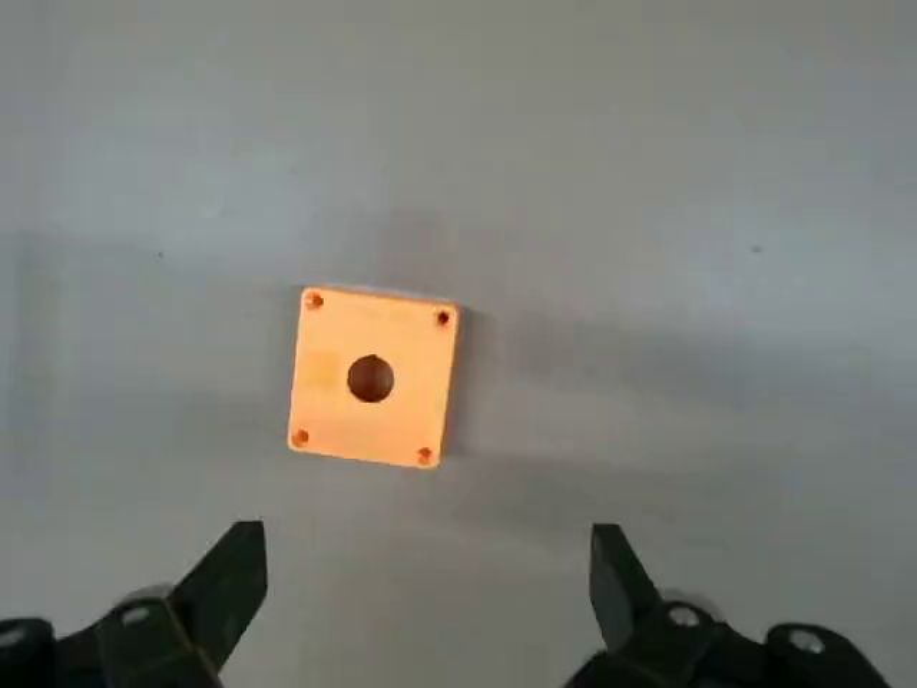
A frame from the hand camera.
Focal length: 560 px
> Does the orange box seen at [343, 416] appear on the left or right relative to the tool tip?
It's left for the orange box seen at [343, 416].
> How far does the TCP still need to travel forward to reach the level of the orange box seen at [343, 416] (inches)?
Looks like 3.9 in.
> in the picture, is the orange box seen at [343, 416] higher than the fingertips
Yes.
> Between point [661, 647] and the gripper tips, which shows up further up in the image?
The gripper tips are further up in the image.
